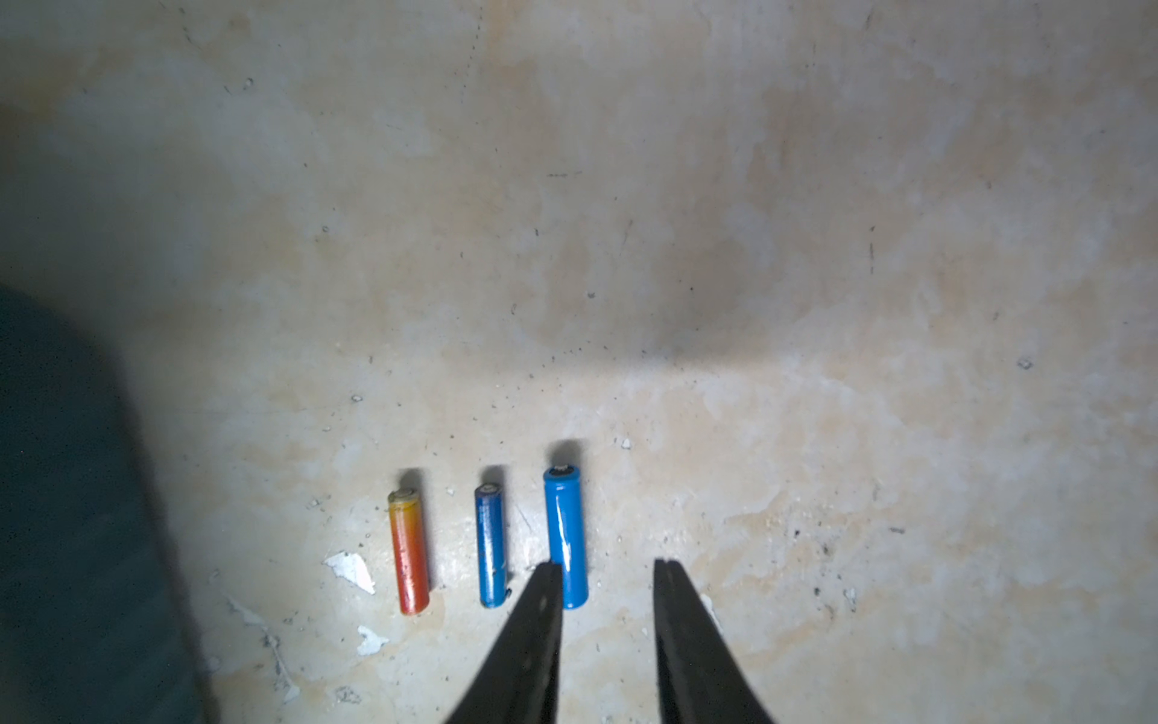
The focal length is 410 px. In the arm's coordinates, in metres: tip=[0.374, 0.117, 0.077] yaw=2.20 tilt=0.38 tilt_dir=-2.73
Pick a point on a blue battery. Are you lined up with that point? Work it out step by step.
Blue battery: at (561, 478)
Spot straight below the gripper: (578, 490)
Gap right in the picture: about -0.006 m
Gap up in the picture: about 0.004 m
Picture right, in the arm's axes = (cos(yaw), sin(yaw)) = (cos(2.20), sin(2.20)) = (-0.589, 0.808)
Picture up, in the arm's axes = (-sin(yaw), cos(yaw)) = (-0.808, -0.589)
Move = gap right * picture right + gap up * picture up = -0.006 * (-0.589, 0.808) + 0.004 * (-0.808, -0.589) = (0.000, -0.007) m
Goal = tip + move = (0.374, 0.117) + (0.000, -0.007) = (0.374, 0.110) m
Distance to move = sqrt(0.000^2 + (-0.007)^2) = 0.007 m
Lined up (within 0.02 m)? 0.007 < 0.02, so yes
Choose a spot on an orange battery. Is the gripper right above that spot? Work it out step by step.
Orange battery: at (408, 531)
Spot straight below the gripper: (578, 490)
Gap right in the picture: about -0.060 m
Gap up in the picture: about -0.013 m
Picture right, in the arm's axes = (cos(yaw), sin(yaw)) = (cos(2.20), sin(2.20)) = (-0.589, 0.808)
Picture up, in the arm's axes = (-sin(yaw), cos(yaw)) = (-0.808, -0.589)
Move = gap right * picture right + gap up * picture up = -0.060 * (-0.589, 0.808) + (-0.013) * (-0.808, -0.589) = (0.046, -0.041) m
Goal = tip + move = (0.374, 0.117) + (0.046, -0.041) = (0.420, 0.076) m
Distance to move = sqrt(0.046^2 + (-0.041)^2) = 0.062 m
Lined up (within 0.02 m)? 0.062 >= 0.02, so no
